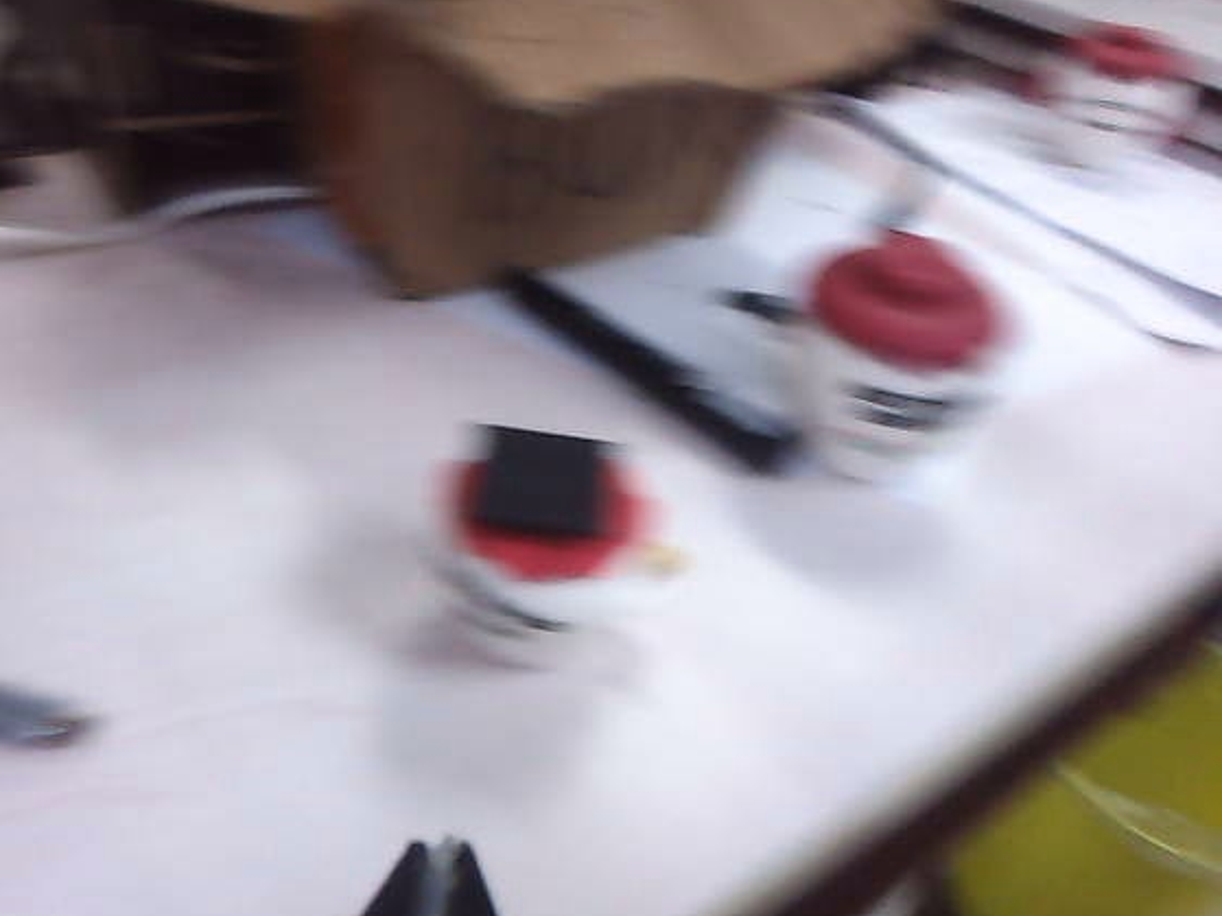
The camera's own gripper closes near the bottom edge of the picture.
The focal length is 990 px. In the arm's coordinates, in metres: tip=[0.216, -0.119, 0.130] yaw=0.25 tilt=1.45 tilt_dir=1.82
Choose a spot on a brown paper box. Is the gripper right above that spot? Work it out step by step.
Brown paper box: pixel (442, 149)
Spot straight below the gripper: below the image
Error right in the image ≈ -0.028 m
Error up in the image ≈ 0.300 m
Image right, in the arm's axes = (cos(yaw), sin(yaw)) = (cos(0.25), sin(0.25)) = (0.969, 0.247)
Image up, in the arm's axes = (-sin(yaw), cos(yaw)) = (-0.247, 0.969)
Move = error right * image right + error up * image up = -0.028 * (0.969, 0.247) + 0.300 * (-0.247, 0.969) = (-0.101, 0.284) m
Target = tip + move = (0.216, -0.119) + (-0.101, 0.284) = (0.115, 0.165) m
Distance to move = sqrt((-0.101)^2 + 0.284^2) = 0.301 m
Lined up (within 0.02 m)? 0.301 >= 0.02, so no
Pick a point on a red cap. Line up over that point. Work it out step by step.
Red cap: pixel (899, 300)
Spot straight below the gripper: below the image
Error right in the image ≈ 0.113 m
Error up in the image ≈ 0.211 m
Image right, in the arm's axes = (cos(yaw), sin(yaw)) = (cos(0.25), sin(0.25)) = (0.969, 0.247)
Image up, in the arm's axes = (-sin(yaw), cos(yaw)) = (-0.247, 0.969)
Move = error right * image right + error up * image up = 0.113 * (0.969, 0.247) + 0.211 * (-0.247, 0.969) = (0.057, 0.232) m
Target = tip + move = (0.216, -0.119) + (0.057, 0.232) = (0.273, 0.113) m
Distance to move = sqrt(0.057^2 + 0.232^2) = 0.239 m
Lined up already (within 0.02 m)? 0.239 >= 0.02, so no
